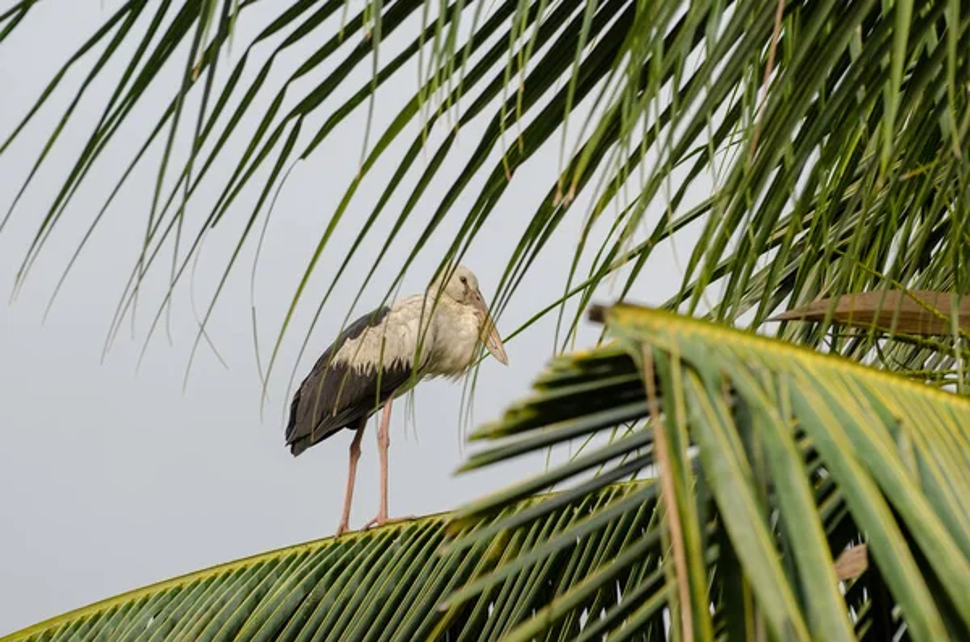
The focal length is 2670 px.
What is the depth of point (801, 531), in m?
2.071
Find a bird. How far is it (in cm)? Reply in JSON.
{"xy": [390, 369], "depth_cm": 492.5}
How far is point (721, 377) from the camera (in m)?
2.103
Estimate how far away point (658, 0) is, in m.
2.329
